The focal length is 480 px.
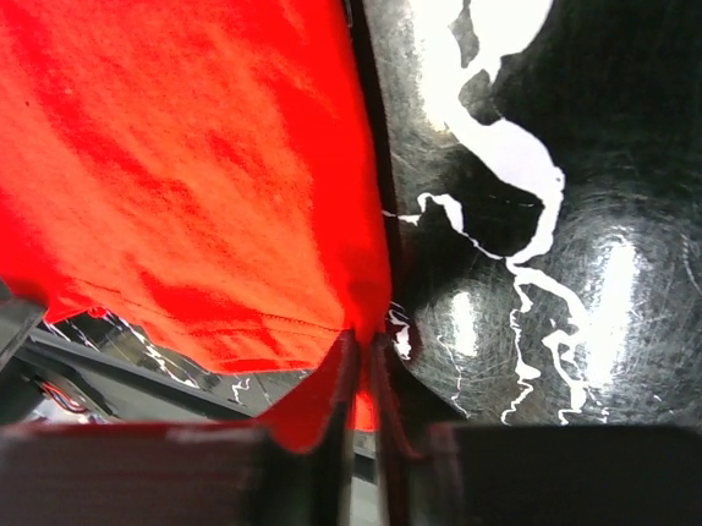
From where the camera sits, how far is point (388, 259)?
0.428 ft

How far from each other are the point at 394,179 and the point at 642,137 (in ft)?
0.165

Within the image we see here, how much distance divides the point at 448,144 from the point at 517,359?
0.069 meters

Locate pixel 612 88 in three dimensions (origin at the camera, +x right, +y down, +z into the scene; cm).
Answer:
(4.2, -2.8, 7.6)

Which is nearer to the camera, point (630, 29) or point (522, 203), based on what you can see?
point (630, 29)

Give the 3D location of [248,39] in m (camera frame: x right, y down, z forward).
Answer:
(-0.020, -0.045, 0.098)

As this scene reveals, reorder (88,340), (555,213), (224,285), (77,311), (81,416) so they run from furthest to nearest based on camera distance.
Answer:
1. (81,416)
2. (88,340)
3. (77,311)
4. (224,285)
5. (555,213)

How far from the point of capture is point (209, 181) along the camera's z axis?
0.134 m

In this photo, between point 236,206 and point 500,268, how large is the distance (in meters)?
0.073

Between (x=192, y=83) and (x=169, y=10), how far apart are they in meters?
0.016

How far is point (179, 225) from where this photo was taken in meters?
0.155

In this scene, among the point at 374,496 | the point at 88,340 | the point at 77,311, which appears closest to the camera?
the point at 77,311

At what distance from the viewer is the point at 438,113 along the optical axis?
9.4 centimetres

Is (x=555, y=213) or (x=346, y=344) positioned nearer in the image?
(x=555, y=213)

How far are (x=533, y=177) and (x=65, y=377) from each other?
1.423ft

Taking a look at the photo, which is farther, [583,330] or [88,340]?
[88,340]

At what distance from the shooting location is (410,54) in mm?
88

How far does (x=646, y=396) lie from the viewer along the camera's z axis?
0.121 m

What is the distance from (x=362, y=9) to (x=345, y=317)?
0.084 metres

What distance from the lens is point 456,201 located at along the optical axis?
107mm

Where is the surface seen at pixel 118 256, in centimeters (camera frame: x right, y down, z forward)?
(-9.0, -0.3, 18.7)

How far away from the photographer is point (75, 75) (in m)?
0.131

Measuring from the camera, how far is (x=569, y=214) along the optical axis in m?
0.096
